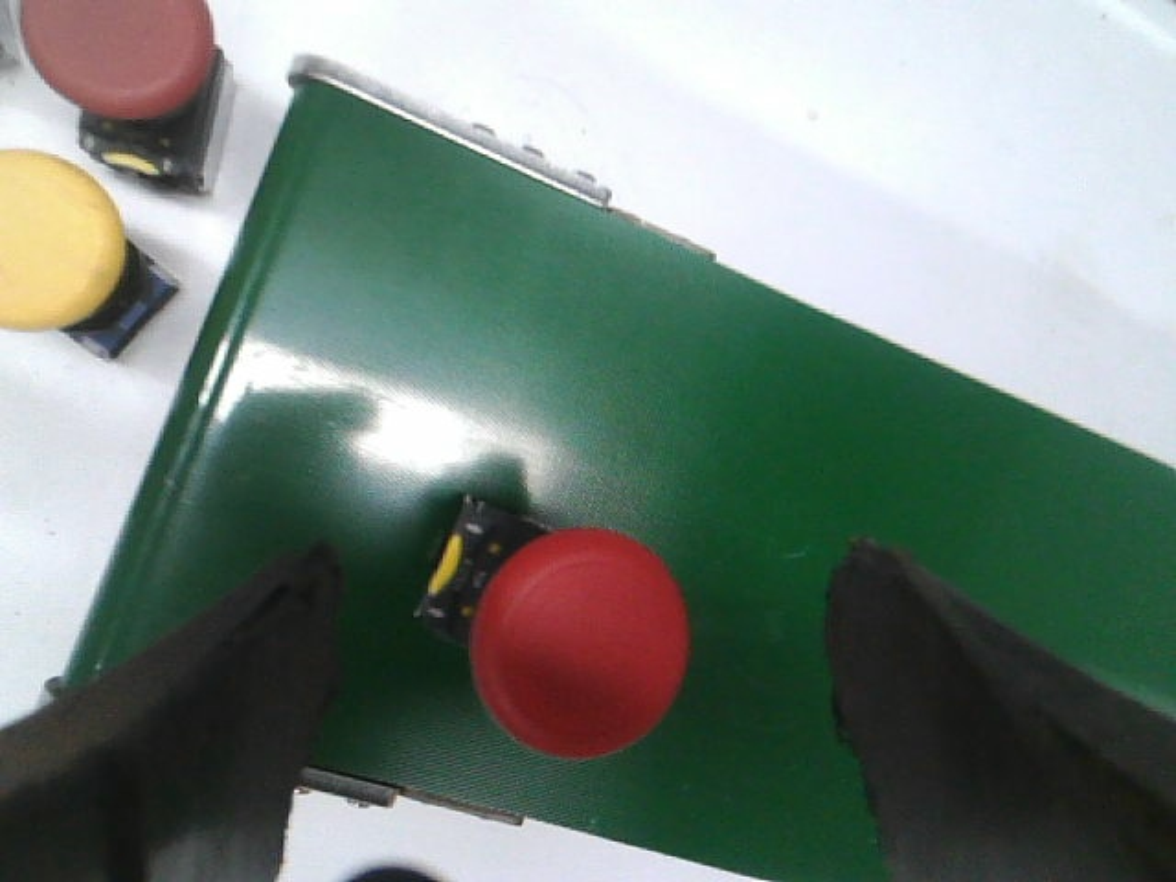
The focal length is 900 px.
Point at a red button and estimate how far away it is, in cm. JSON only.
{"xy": [581, 629], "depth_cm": 14.9}
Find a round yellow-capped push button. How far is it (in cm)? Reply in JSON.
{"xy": [63, 237], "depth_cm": 19.2}
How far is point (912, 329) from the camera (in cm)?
33.7
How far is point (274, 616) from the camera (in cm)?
9.9
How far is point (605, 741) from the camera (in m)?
0.151
